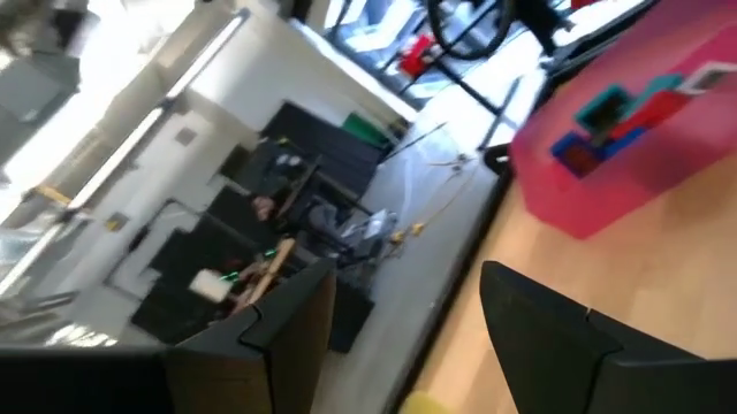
[request] How should I move — left/right, up/down — so the gripper aims at the red block at (x=669, y=101) in cm? Format: JSON Positive means right and up.
[reply] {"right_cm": 28.5, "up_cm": 3.2}
[request] Along the gripper's pointing direction, would the red block at (x=669, y=101) lie beyond a 20 centimeters advance? Format: JSON
[reply] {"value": true}
